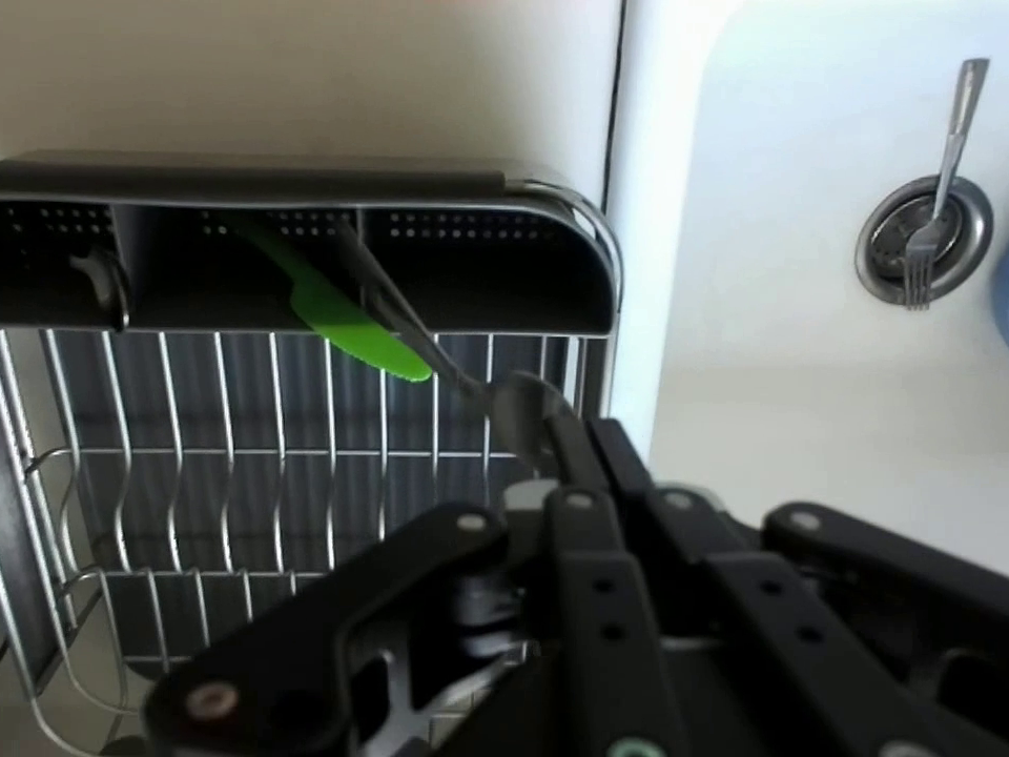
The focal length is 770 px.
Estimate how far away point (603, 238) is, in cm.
32.7
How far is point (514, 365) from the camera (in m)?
0.45
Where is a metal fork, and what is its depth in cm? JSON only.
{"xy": [928, 238], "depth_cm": 64.3}
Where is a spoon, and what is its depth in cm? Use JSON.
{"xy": [517, 401], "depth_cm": 18.8}
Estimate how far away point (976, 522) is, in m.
0.74
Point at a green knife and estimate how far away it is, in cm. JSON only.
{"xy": [330, 313], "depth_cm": 32.0}
